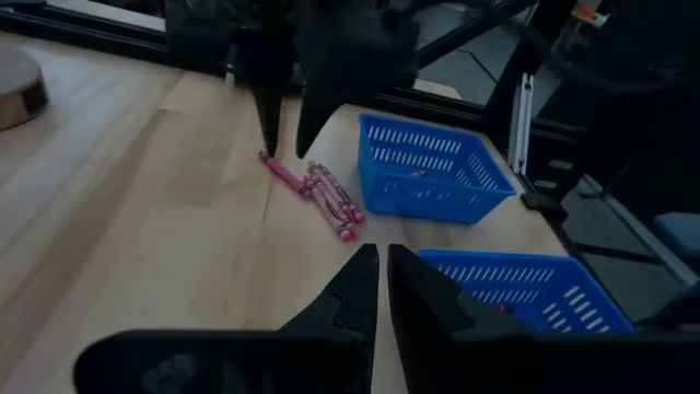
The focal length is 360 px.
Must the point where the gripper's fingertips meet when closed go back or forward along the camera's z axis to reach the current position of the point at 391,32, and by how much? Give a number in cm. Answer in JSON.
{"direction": "forward", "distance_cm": 9.6}

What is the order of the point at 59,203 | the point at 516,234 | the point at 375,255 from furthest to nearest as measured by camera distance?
the point at 516,234 > the point at 59,203 > the point at 375,255

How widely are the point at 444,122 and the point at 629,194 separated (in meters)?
2.528

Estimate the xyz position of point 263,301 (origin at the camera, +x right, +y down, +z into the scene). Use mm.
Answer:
(-64, 73, 254)

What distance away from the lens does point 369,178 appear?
349 mm

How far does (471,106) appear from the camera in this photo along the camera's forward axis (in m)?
0.600

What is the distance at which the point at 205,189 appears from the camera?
0.325 meters

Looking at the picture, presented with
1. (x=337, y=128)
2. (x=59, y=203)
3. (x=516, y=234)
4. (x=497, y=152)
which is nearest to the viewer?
(x=59, y=203)

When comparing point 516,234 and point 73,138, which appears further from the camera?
point 516,234

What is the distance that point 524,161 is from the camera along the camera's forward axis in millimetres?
519

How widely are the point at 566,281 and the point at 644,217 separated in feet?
8.619

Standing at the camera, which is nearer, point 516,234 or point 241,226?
point 241,226

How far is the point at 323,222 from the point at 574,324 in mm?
225

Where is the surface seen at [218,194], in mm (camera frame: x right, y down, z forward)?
(-123, -6, 324)

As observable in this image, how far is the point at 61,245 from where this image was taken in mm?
245

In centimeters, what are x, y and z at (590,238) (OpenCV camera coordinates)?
(141.4, 22.4, 209.1)

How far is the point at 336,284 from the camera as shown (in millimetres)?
76

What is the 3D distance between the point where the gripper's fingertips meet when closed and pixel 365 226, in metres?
0.234

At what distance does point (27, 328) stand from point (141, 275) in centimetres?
6.2

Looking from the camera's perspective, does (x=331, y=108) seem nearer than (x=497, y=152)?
Yes

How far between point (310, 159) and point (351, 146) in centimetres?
6.9

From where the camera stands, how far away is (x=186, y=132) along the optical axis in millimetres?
383

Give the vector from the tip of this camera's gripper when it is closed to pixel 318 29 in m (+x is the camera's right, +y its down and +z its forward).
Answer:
(-0.030, -0.120, 0.098)

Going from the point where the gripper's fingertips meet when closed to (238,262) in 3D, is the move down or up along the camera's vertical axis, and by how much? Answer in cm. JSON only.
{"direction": "down", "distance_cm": 2.9}

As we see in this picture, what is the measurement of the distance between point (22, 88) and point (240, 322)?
11.84 inches

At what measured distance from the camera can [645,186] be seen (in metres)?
2.301

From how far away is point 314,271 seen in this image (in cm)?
28.6
